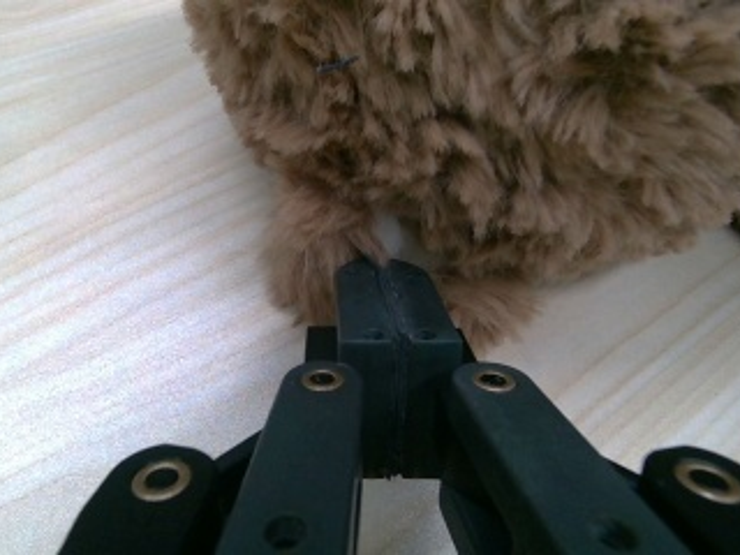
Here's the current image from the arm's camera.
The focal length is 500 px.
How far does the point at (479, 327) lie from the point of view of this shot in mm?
102
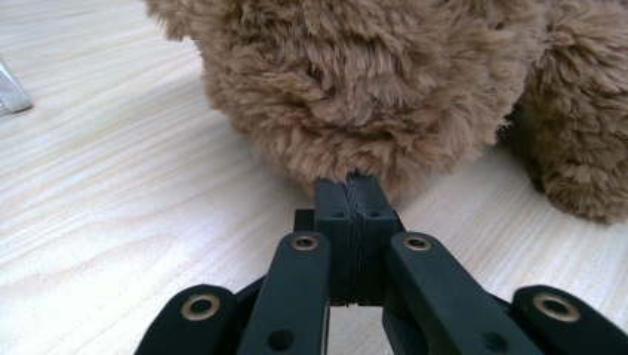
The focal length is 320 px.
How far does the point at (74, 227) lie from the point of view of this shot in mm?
136
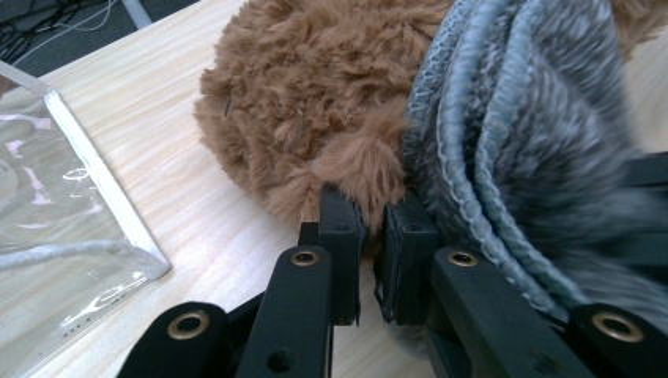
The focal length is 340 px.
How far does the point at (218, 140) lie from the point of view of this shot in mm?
141
